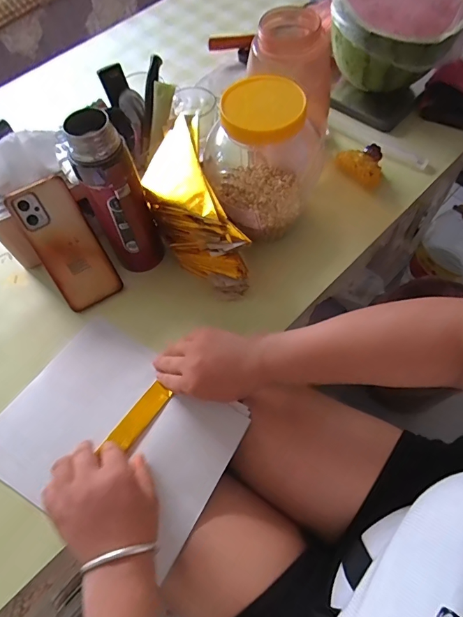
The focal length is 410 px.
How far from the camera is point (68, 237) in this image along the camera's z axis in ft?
1.78

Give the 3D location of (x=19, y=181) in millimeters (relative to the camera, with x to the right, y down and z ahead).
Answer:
(-282, -169, 560)

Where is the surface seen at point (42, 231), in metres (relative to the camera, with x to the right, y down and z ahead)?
(-0.240, -0.098, 0.531)

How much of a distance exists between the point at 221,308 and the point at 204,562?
298 mm

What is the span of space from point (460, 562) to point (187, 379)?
0.910 ft

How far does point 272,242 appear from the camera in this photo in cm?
58.7

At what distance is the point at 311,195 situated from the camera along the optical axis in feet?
1.88

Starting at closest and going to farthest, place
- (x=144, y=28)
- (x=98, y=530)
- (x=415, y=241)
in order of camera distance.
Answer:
(x=98, y=530) → (x=144, y=28) → (x=415, y=241)

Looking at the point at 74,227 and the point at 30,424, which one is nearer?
the point at 30,424

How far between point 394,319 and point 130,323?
345mm

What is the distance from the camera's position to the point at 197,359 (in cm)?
43.3

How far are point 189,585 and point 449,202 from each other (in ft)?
3.95

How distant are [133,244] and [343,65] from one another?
0.47 meters

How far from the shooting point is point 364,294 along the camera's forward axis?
89.9 cm

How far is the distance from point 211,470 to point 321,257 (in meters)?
0.32

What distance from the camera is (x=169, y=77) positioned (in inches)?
35.20

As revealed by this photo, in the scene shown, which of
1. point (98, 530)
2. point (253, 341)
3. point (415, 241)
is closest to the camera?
point (98, 530)

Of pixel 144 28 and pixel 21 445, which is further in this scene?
pixel 144 28

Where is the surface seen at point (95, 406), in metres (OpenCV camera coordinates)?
(-0.165, 0.120, 0.501)

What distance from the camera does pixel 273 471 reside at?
0.47m

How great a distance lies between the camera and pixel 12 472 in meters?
0.47

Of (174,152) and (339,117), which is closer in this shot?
(174,152)

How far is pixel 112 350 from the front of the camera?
516 millimetres
